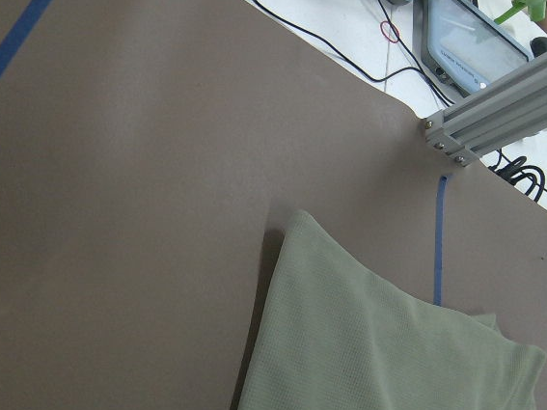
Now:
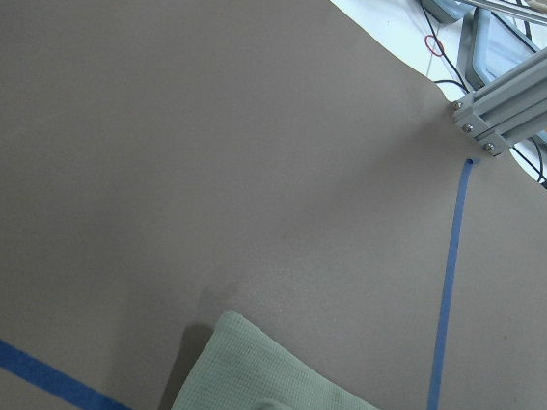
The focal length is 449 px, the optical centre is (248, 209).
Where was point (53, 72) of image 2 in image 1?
[49, 207]
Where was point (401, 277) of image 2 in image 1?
[400, 319]
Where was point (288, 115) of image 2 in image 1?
[279, 181]
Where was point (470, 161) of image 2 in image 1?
[444, 178]
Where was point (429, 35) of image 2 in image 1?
[384, 21]
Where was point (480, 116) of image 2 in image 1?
[451, 135]
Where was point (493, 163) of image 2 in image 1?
[464, 172]
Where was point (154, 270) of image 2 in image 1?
[187, 389]
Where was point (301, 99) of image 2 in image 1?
[288, 159]
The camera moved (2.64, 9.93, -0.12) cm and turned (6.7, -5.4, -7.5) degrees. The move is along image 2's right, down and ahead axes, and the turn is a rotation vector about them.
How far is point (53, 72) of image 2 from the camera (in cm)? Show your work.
In image 1: (49, 207)
Lens distortion: small
Corrected for the turn = (49, 207) rotated by (-6.7, 5.4, 7.5) degrees = (96, 236)
Parallax in y = 236 - 72 = 164 px
Pixels from centre = 236 - 209 = 27 px
Depth = (focal length · move down - pixels from centre · move ahead) / parallax = (449 · 9.93 - 27 · (-0.12)) / 164 = (4458.57 - (-3.24)) / 164 = 4461.81 / 164 = 27.2 cm
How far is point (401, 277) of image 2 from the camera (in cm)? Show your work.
In image 1: (400, 319)
Lens distortion: small
Corrected for the turn = (400, 319) rotated by (-6.7, 5.4, 7.5) degrees = (435, 405)
Parallax in y = 405 - 277 = 128 px
Pixels from centre = 405 - 209 = 196 px
Depth = (focal length · move down - pixels from centre · move ahead) / parallax = (449 · 9.93 - 196 · (-0.12)) / 128 = (4458.57 - (-23.52)) / 128 = 4482.09 / 128 = 35.0 cm
